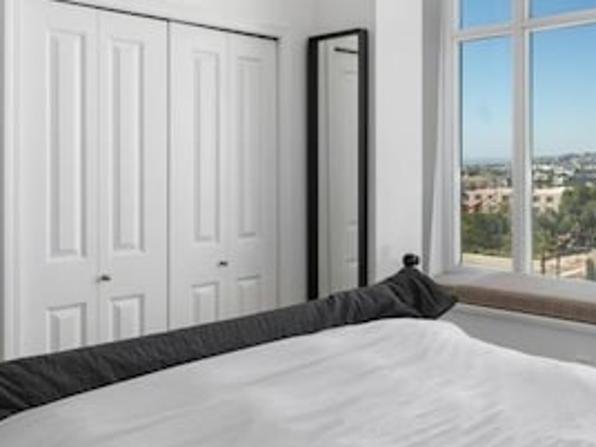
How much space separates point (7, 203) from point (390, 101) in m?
1.68

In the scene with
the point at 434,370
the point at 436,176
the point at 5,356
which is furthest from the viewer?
the point at 436,176

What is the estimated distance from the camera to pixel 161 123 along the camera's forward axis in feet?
10.3

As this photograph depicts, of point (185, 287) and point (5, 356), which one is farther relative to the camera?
point (185, 287)

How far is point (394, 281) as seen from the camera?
8.08ft

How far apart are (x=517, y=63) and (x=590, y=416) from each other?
256 cm

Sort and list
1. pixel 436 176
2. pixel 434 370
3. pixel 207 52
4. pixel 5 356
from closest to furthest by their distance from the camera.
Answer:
pixel 434 370 < pixel 5 356 < pixel 207 52 < pixel 436 176

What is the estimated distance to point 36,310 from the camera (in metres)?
2.85

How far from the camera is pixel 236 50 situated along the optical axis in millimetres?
3354

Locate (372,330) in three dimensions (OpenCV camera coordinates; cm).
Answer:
(23, 31, 203)

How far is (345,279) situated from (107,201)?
117 centimetres

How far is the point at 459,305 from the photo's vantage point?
3.34 m

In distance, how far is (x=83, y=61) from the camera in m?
2.91

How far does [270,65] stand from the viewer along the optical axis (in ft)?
11.4

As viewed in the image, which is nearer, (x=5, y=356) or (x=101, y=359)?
(x=101, y=359)

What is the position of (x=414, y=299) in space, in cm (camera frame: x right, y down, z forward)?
(42, 26, 242)

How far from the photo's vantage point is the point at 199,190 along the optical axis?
3287 millimetres

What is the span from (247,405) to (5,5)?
6.00 ft

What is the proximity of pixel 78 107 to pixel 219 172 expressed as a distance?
26.6 inches

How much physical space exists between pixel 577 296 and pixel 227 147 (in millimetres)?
1747

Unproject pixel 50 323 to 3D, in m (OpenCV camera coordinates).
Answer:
(-0.89, 0.36, 2.90)

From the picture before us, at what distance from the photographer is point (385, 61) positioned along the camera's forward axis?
335 cm

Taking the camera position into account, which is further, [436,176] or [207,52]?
[436,176]
